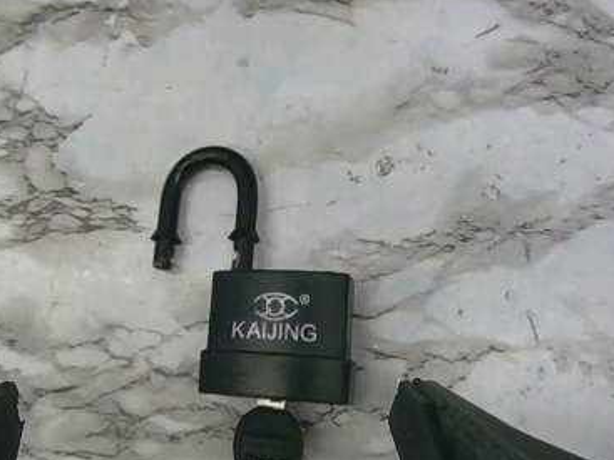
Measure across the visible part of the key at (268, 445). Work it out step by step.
Actual span ≈ 2.6 cm
Endpoints: (233, 438), (302, 452)
Span in pixels = sqrt((302 - 233)^2 + (452 - 438)^2) = 70 px
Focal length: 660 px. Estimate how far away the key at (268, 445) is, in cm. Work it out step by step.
Depth = focal length * actual span / span in pixels = 660 * 2.6 / 70 = 24.5 cm
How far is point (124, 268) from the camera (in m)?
0.28
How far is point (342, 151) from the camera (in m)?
0.26
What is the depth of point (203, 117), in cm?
27.8
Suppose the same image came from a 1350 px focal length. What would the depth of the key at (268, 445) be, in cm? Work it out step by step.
Depth = focal length * actual span / span in pixels = 1350 * 2.6 / 70 = 50.1 cm
